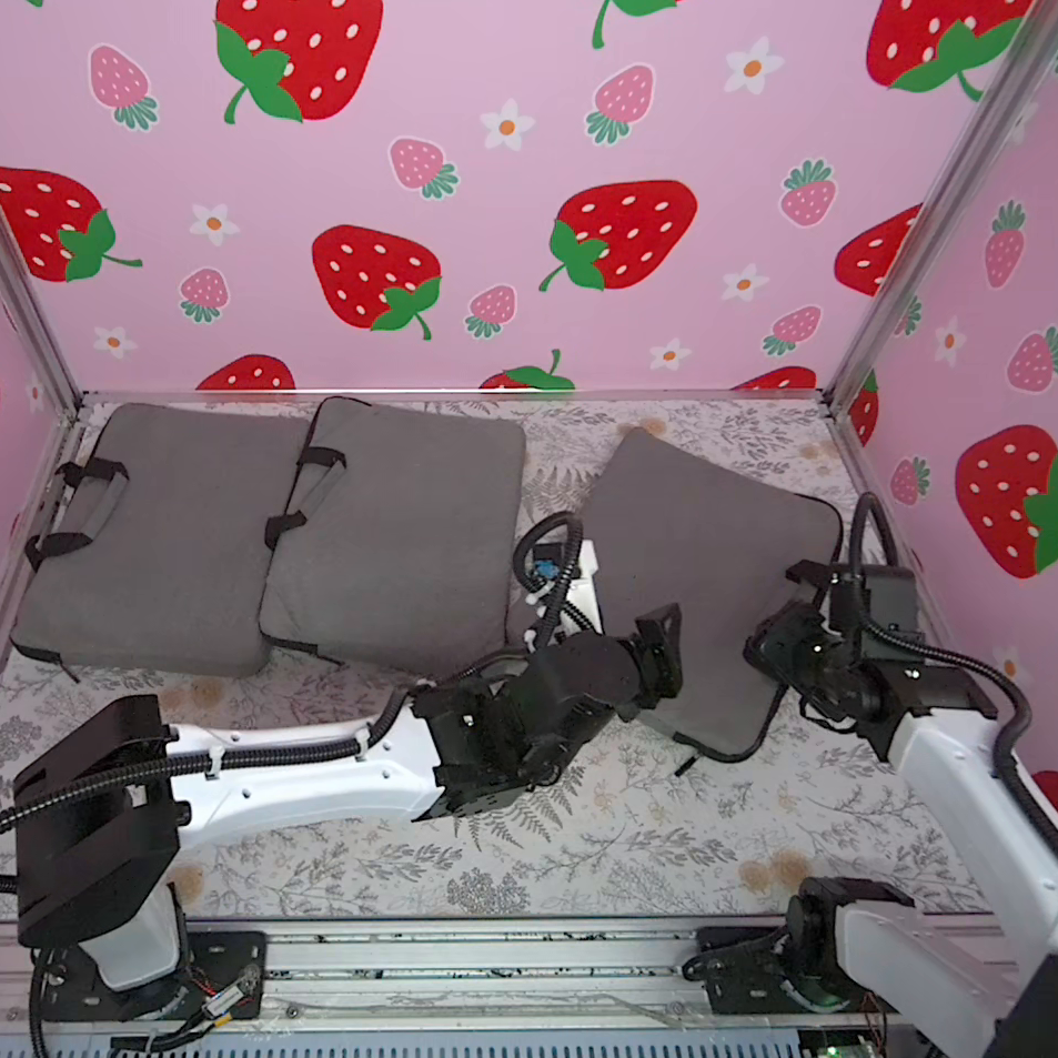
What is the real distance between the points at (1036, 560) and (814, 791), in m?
0.353
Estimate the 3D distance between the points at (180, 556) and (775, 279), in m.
0.881
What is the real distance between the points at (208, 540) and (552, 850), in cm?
53.5
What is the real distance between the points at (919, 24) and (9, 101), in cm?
101.0
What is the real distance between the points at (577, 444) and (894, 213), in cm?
50.1
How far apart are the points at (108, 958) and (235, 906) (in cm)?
23.5
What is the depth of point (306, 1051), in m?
0.720
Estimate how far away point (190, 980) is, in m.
0.656
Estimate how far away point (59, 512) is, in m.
1.105
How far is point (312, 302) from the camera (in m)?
1.151
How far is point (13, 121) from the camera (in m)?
0.946
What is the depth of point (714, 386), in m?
1.289
